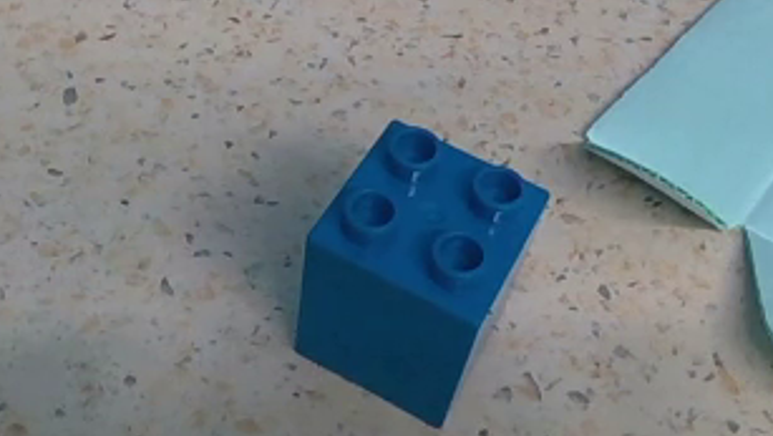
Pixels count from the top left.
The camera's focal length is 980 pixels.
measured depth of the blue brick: 15.9 cm
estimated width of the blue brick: 3.1 cm
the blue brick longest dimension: 4.8 cm
